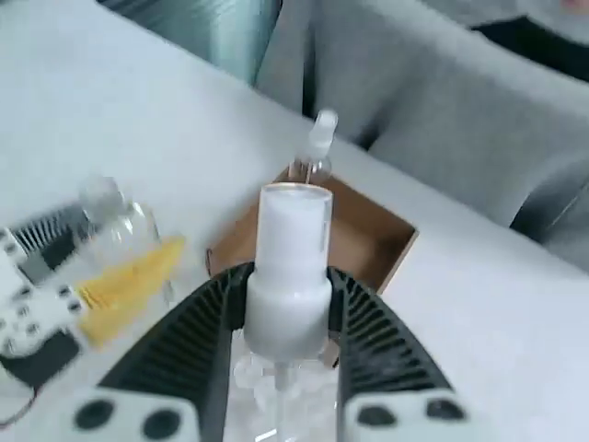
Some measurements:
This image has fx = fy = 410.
(1) How far apart, point to point, are the surface at (502,95) and the surface at (435,38)? I need it in centimetres.
Solution: The 3D distance between the surface at (502,95) and the surface at (435,38) comes to 8.6 centimeters.
(2) The surface at (445,304) to the surface at (41,76), how far? I need it in centimetres.
Solution: A straight line from the surface at (445,304) to the surface at (41,76) would be 58.9 centimeters long.
(3) Camera-to-surface at (435,38) range? I need it in centimetres.
Solution: The picture puts the surface at (435,38) at a depth of 40.4 centimeters.
(4) The surface at (445,304) or the surface at (98,322), which one's closer?
Solution: Between the surface at (98,322) and the surface at (445,304), the one closer to the camera is the surface at (98,322).
(5) I want to know how far the surface at (98,322) is from the surface at (373,246). I need it in centimetres.
Solution: The real-world distance between the surface at (98,322) and the surface at (373,246) is approximately 31.6 centimeters.
(6) In this picture, how far from the camera is the surface at (373,246)? I need it in centimetres.
Solution: In camera coordinates, the surface at (373,246) has a depth of 46.4 centimeters.
